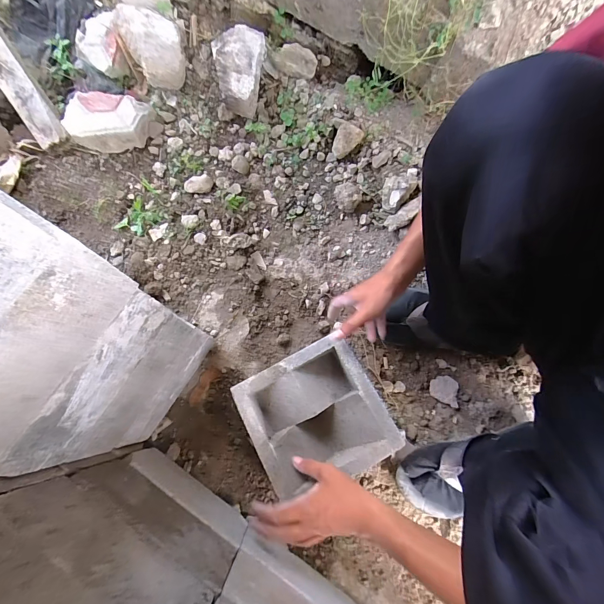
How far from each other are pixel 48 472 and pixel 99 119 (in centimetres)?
64.6

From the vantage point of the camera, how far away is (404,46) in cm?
50.9

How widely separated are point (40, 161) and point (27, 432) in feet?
2.178

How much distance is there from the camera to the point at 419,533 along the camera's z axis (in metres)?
0.373

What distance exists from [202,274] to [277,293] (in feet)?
0.505

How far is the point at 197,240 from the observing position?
647 millimetres

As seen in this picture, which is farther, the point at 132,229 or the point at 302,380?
the point at 132,229

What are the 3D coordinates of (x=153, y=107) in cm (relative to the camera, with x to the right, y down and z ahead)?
(-32.1, -41.9, 69.1)

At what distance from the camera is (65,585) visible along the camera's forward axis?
23.2 cm

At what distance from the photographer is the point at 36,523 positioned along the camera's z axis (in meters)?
0.266

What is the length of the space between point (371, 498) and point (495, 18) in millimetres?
730

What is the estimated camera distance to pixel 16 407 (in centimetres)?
25.4

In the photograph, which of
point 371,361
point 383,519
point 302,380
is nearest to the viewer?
point 383,519

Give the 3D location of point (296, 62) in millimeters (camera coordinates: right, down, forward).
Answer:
(-12, -516, 691)

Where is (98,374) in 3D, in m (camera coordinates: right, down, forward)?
(-0.207, 0.073, 0.325)

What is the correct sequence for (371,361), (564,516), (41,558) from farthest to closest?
(371,361) → (41,558) → (564,516)

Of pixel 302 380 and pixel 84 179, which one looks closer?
pixel 302 380

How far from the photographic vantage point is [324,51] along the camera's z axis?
0.691 meters

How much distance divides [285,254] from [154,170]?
1.103 feet

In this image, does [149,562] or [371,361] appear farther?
[371,361]

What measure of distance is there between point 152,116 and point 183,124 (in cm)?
6.5

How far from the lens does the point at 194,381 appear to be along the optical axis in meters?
0.589

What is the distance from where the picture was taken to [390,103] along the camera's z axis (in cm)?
68.4
